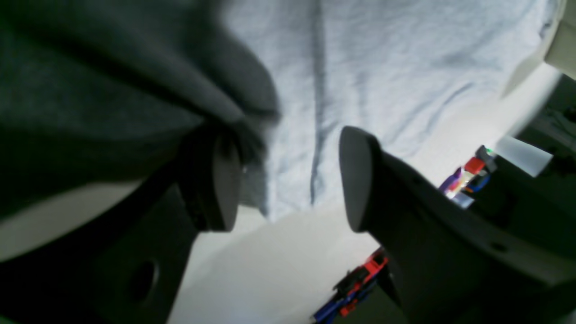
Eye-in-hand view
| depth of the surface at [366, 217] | 9.1 cm. |
